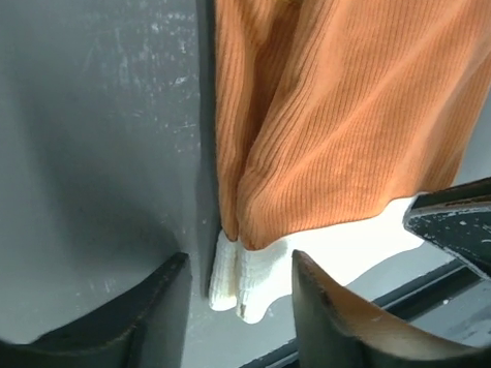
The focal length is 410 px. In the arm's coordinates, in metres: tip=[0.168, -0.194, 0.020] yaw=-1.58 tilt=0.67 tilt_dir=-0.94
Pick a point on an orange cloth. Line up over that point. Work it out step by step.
Orange cloth: at (358, 63)
Spot straight below the gripper: (233, 255)
Gap right in the image ~ 0.044 m
Gap up in the image ~ 0.066 m
Image right, in the arm's axes = (cos(yaw), sin(yaw)) = (cos(-1.58), sin(-1.58)) = (-0.009, -1.000)
Image up, in the arm's axes = (-sin(yaw), cos(yaw)) = (1.000, -0.009)
Move = gap right * image right + gap up * image up = 0.044 * (-0.009, -1.000) + 0.066 * (1.000, -0.009) = (0.066, -0.045) m
Goal = tip + move = (0.168, -0.194) + (0.066, -0.045) = (0.234, -0.239) m
Distance to move = sqrt(0.066**2 + (-0.045)**2) = 0.080 m
Lined up to begin with (within 0.02 m)? 0.080 >= 0.02, so no
